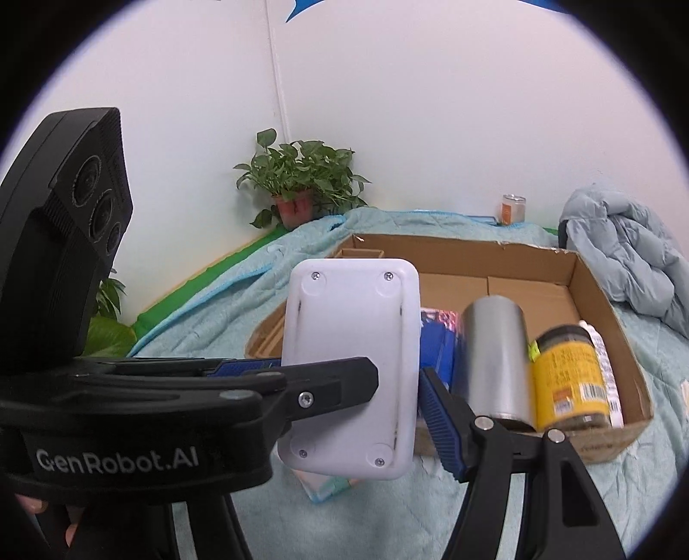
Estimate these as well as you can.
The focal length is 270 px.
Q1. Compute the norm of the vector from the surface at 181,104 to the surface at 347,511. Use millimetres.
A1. About 977 millimetres.

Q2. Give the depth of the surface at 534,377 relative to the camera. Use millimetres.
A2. About 168 millimetres.

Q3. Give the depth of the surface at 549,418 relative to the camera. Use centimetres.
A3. About 13.2 centimetres.

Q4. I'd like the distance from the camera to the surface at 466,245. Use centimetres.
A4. About 42.0 centimetres.

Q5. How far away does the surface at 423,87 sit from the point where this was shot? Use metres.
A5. About 0.632 metres.

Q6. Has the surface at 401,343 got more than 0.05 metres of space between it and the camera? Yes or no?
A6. Yes.

